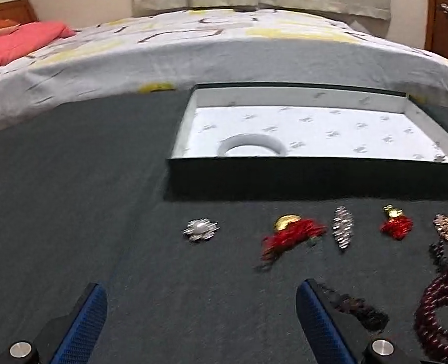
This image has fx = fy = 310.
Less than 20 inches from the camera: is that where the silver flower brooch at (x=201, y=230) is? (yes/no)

yes

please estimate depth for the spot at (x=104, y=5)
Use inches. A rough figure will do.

68 inches

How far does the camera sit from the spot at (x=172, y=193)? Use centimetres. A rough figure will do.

26 centimetres

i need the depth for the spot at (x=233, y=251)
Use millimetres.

204 millimetres

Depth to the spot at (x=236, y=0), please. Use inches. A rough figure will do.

64 inches

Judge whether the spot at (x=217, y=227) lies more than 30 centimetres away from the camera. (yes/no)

no

